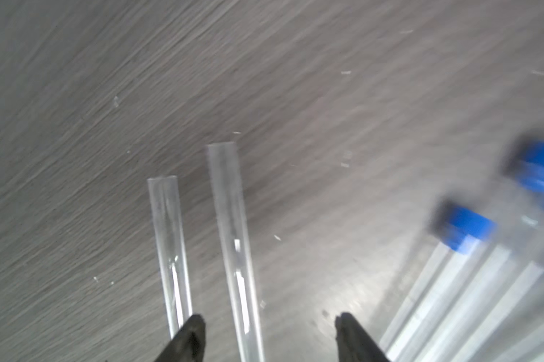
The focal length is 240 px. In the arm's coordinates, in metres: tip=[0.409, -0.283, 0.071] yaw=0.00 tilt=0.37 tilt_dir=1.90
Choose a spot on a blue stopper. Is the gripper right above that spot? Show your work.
Blue stopper: pixel (466, 225)
Spot straight below the gripper: (273, 270)
Offset right in the picture: about 0.100 m
Offset up in the picture: about 0.031 m
Picture right, in the arm's axes = (cos(yaw), sin(yaw)) = (cos(0.00), sin(0.00)) = (1.000, 0.000)
Picture up, in the arm's axes = (-sin(yaw), cos(yaw)) = (0.000, 1.000)
Move = offset right * picture right + offset up * picture up = 0.100 * (1.000, 0.000) + 0.031 * (0.000, 1.000) = (0.100, 0.031) m
Target = tip + move = (0.409, -0.283) + (0.100, 0.031) = (0.509, -0.252) m
Length of the move = sqrt(0.100^2 + 0.031^2) = 0.105 m
Lined up (within 0.02 m)? 0.105 >= 0.02, so no
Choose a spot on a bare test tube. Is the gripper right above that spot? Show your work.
Bare test tube: pixel (224, 166)
Spot straight below the gripper: (273, 270)
Offset right in the picture: about -0.029 m
Offset up in the picture: about 0.060 m
Picture right, in the arm's axes = (cos(yaw), sin(yaw)) = (cos(0.00), sin(0.00)) = (1.000, 0.000)
Picture up, in the arm's axes = (-sin(yaw), cos(yaw)) = (0.000, 1.000)
Move = offset right * picture right + offset up * picture up = -0.029 * (1.000, 0.000) + 0.060 * (0.000, 1.000) = (-0.029, 0.060) m
Target = tip + move = (0.409, -0.283) + (-0.029, 0.060) = (0.380, -0.223) m
Length of the move = sqrt((-0.029)^2 + 0.060^2) = 0.067 m
Lined up (within 0.02 m)? 0.067 >= 0.02, so no
